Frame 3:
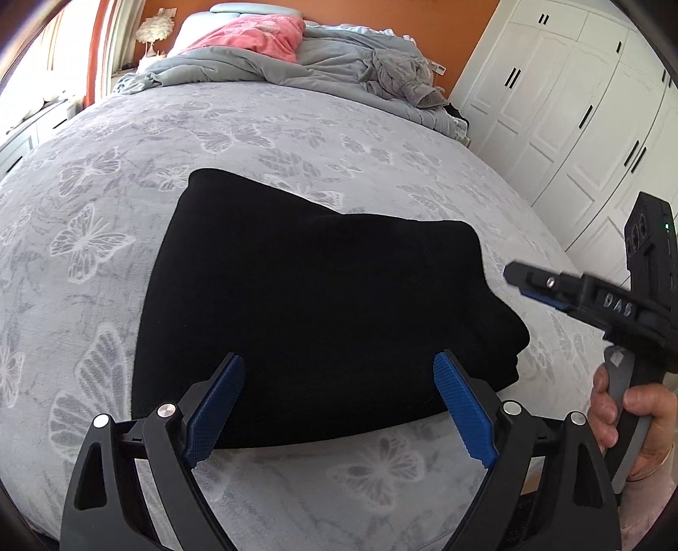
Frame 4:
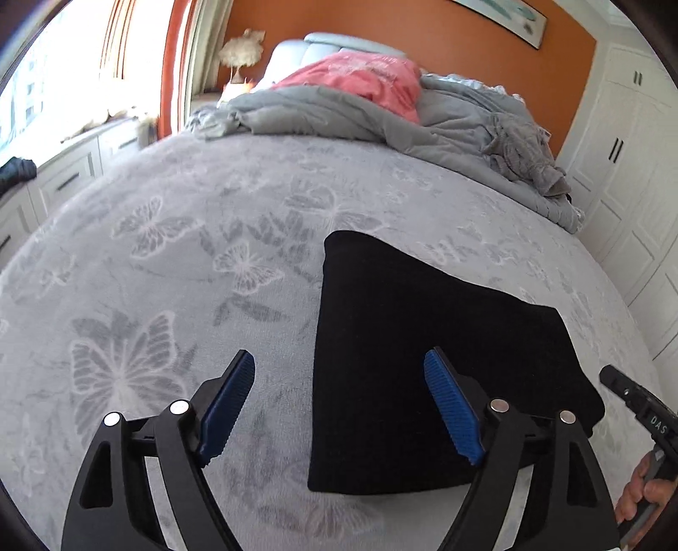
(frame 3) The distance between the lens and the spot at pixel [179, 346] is 116mm.
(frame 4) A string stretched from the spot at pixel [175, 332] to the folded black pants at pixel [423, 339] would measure 195mm.
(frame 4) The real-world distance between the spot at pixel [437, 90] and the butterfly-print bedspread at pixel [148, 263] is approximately 1450mm.
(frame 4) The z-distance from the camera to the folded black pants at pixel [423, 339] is 178mm.
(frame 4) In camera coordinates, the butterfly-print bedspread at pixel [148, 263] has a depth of 222mm.
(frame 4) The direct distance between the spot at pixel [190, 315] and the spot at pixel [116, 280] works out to 103mm.
